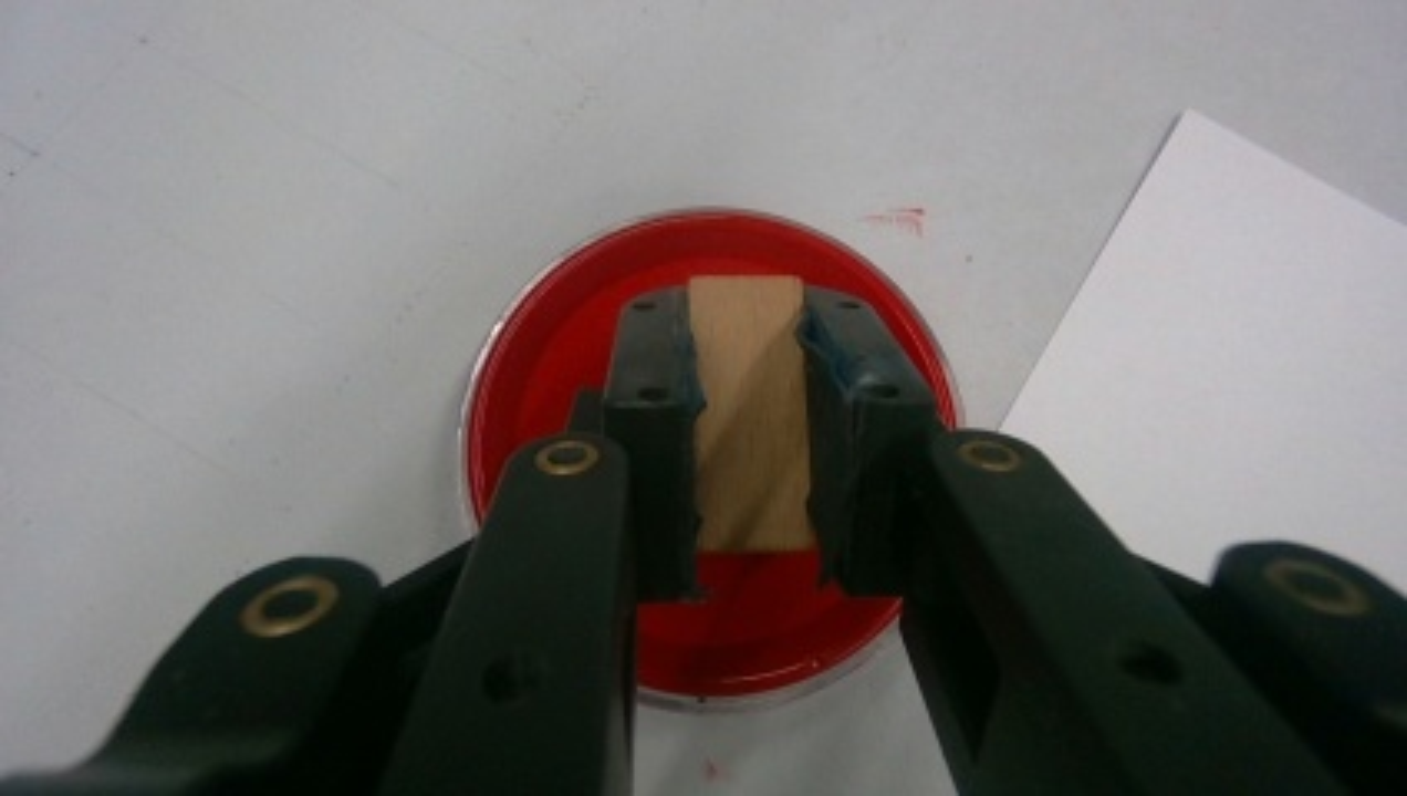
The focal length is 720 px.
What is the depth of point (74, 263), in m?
0.130
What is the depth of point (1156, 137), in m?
0.141
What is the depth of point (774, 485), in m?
0.098
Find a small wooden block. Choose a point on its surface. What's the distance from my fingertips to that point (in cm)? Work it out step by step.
Where the fingertips would meet: at (735, 367), depth ≈ 10.8 cm
Small wooden block: at (744, 306), depth ≈ 10.1 cm
Ahead = object depth − fingertip depth = 10.1 − 10.8 = -0.7 cm
Right of the fingertips ≈ 0.1 cm
Down from the fingertips ≈ -0.8 cm
Total distance = √(ahead² + right² + down²) = √((-0.7)² + 0.1² + (-0.8)²) = 1.1 cm
